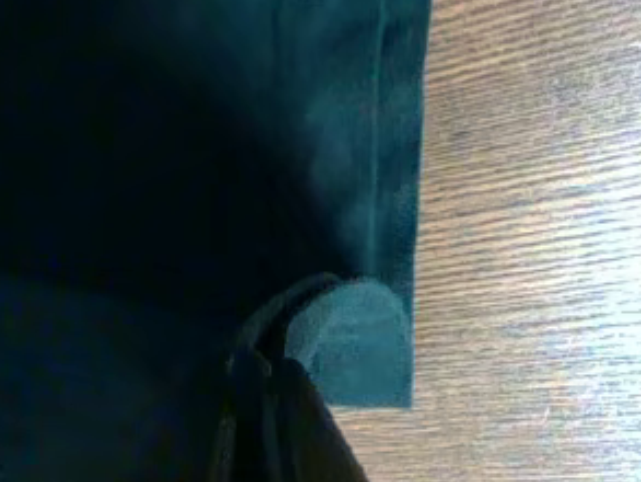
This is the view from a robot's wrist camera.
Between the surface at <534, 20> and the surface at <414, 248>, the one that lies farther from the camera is the surface at <414, 248>.
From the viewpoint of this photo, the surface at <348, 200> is 17.9 cm away.
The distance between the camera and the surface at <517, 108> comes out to 16.5 cm.
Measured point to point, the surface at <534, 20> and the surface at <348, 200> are 5.8 cm apart.
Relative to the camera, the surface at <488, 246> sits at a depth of 17.9 cm.
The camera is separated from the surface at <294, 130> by 17.4 cm.
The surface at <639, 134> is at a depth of 16.3 cm.
